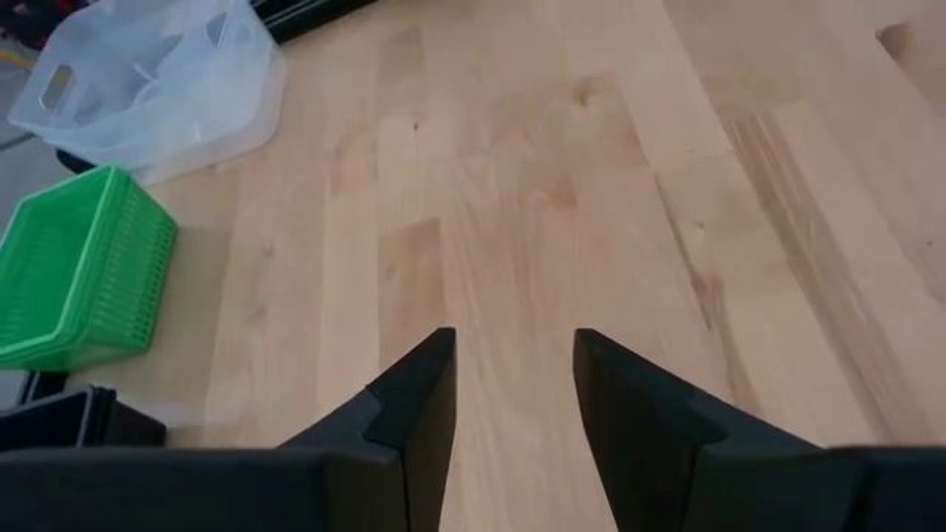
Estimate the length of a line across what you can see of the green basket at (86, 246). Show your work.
True size ≈ 15.6 cm
Edges: (87, 172), (87, 365)
Size in pixels = 365 − 172 = 193 px
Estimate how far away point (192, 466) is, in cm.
3.5
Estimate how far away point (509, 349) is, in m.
0.27
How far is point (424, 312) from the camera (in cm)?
30.2
